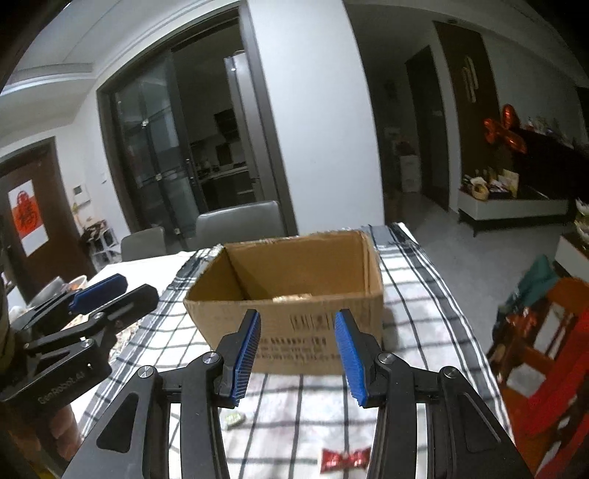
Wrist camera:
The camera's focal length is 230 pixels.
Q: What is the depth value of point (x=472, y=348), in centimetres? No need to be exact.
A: 25 centimetres
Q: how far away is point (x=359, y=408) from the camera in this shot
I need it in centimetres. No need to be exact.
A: 23 centimetres
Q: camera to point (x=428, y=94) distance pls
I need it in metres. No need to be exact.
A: 1.96 metres
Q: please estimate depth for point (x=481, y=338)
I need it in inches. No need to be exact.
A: 36 inches
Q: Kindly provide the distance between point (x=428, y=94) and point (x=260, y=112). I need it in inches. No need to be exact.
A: 91 inches
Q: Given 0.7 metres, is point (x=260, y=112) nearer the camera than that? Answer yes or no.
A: No
